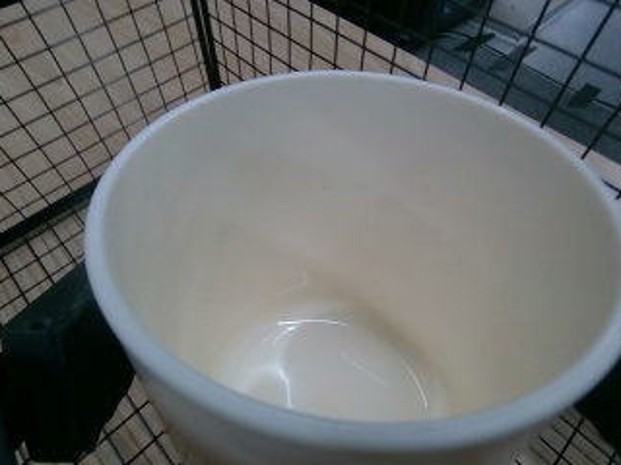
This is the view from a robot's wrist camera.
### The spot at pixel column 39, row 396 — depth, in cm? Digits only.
6.3

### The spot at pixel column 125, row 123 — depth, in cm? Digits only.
26.1

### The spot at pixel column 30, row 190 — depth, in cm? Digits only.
22.9

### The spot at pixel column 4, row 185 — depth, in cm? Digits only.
23.1

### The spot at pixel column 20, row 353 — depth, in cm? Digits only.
6.0

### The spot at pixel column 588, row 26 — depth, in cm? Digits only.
141.2

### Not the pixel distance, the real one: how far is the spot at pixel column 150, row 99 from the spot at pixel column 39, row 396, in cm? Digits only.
24.8

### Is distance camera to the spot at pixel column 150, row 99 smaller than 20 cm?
No.

